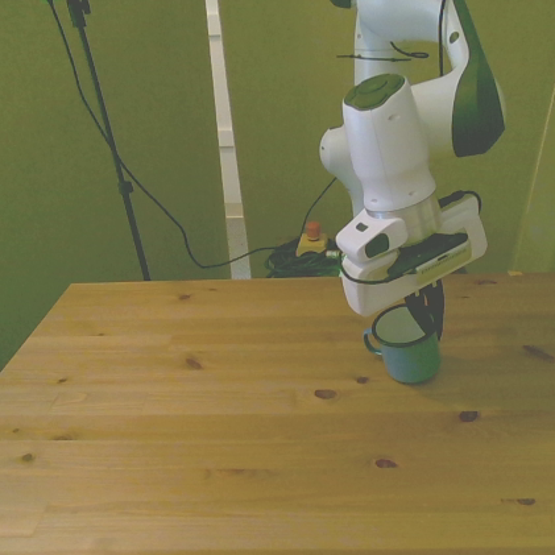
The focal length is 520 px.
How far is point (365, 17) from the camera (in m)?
0.73
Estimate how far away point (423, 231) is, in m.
0.60
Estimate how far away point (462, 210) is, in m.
0.65
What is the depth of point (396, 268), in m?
0.65
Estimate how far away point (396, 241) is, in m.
0.61
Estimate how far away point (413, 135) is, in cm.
55.4
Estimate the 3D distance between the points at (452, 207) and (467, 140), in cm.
8.5
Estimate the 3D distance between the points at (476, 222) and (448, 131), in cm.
12.2
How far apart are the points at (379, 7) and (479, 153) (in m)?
0.26
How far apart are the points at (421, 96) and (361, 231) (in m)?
0.17
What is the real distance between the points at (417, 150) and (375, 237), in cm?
10.5
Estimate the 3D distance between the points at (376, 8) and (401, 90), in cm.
24.6
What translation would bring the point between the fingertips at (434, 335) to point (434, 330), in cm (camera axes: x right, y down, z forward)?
-0.5, -0.8, -1.8
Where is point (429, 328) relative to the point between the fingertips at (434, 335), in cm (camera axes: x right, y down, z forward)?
-1.3, -1.0, -2.3
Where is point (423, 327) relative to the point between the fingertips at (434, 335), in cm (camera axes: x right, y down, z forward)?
-1.9, -1.2, -1.8
